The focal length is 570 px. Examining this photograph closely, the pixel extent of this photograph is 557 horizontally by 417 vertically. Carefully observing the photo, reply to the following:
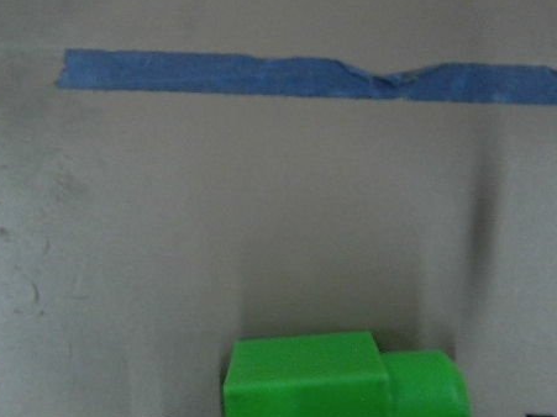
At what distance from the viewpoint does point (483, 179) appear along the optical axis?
154mm

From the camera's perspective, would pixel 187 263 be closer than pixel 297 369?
No

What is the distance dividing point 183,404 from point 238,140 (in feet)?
0.251

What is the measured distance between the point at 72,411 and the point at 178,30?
110 millimetres

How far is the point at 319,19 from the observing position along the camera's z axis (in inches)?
5.93

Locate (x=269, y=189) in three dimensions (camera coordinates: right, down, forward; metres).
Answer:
(-0.002, -0.005, 0.156)

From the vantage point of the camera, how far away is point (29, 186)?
0.157m

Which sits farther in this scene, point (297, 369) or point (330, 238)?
point (330, 238)

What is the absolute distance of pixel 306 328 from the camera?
0.527ft

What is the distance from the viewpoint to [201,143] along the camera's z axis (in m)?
0.155

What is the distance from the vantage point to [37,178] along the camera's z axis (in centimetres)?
15.7

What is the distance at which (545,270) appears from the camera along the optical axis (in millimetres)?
157

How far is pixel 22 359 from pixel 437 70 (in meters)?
0.139

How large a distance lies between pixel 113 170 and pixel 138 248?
2.2cm

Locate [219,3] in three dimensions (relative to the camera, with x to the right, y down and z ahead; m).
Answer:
(-0.015, -0.053, 0.151)

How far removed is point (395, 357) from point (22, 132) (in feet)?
0.375

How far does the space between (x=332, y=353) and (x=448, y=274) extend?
0.041 meters

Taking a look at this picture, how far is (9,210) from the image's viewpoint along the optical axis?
0.519 feet

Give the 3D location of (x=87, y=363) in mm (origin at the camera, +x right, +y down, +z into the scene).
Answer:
(-54, 44, 163)

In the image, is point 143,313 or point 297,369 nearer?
point 297,369

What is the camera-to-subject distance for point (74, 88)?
0.506 ft
